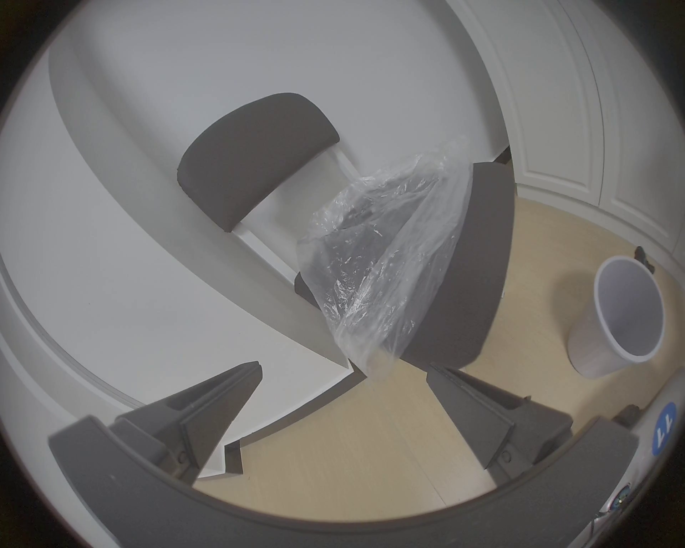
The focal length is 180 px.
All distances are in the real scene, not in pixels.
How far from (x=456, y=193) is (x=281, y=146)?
0.366 m

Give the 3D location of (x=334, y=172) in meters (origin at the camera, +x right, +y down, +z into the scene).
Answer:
(-0.025, -0.323, 0.536)

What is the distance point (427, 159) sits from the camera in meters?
0.282

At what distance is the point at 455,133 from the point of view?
0.616 meters

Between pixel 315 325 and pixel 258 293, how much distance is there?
9.54 inches

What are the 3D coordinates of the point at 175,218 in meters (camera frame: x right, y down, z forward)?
(-0.357, -0.120, 0.301)

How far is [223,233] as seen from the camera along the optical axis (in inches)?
18.94

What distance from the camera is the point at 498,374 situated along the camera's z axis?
1.221 ft

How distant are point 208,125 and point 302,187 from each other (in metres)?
0.337

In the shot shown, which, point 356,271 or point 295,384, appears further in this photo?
point 295,384

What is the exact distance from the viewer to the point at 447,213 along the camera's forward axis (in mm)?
192

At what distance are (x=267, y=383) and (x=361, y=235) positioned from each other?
1.585 feet

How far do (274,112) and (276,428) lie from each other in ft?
3.477

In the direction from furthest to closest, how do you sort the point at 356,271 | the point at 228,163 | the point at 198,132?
1. the point at 198,132
2. the point at 228,163
3. the point at 356,271

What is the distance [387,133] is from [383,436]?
99.0cm

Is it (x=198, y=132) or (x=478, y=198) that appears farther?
(x=198, y=132)

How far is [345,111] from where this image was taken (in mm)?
461

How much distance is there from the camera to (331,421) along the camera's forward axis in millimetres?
561

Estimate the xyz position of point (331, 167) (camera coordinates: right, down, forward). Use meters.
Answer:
(-0.034, -0.332, 0.521)

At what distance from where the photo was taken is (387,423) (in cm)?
46.5

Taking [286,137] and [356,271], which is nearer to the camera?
[356,271]

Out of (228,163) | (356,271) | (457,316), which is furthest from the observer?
(228,163)

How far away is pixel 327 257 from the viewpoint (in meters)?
0.252
